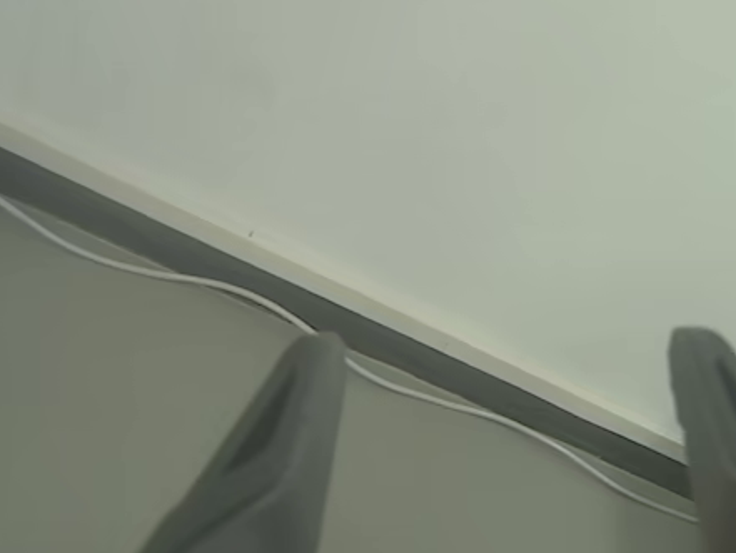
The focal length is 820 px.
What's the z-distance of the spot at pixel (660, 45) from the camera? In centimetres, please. 59.6
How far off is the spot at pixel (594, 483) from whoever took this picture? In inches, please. 33.8
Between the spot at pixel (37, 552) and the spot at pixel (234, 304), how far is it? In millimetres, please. 294
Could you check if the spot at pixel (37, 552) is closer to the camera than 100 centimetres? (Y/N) Y.
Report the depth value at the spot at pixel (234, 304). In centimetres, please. 81.1
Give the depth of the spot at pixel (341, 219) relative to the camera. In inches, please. 29.9
